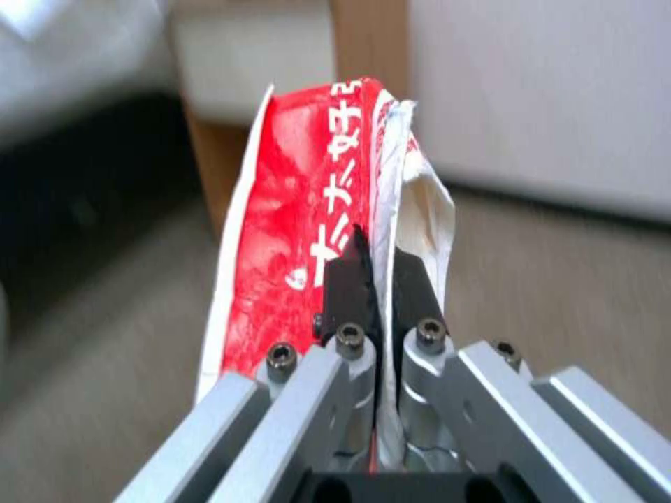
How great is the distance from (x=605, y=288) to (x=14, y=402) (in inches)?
42.79

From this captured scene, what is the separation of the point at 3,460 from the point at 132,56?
0.55 m

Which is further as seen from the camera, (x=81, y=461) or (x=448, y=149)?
(x=448, y=149)

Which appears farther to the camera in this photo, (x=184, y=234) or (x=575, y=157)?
(x=184, y=234)

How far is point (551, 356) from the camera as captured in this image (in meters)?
0.55

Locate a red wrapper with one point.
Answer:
(293,265)

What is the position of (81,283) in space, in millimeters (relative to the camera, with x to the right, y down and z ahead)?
(-615, 57, 811)

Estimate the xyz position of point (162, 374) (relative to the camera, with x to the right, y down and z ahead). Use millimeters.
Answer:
(-316, 165, 612)

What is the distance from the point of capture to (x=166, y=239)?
0.90 m

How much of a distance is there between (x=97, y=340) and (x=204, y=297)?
214mm

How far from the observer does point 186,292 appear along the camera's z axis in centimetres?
75.3

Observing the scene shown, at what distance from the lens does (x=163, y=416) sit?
55.5cm

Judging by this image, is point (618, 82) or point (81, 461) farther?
point (618, 82)

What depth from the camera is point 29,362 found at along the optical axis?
2.176 ft

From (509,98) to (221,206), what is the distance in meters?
0.70

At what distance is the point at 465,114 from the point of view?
81.2 cm

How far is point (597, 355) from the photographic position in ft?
1.76

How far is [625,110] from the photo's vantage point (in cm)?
65.5
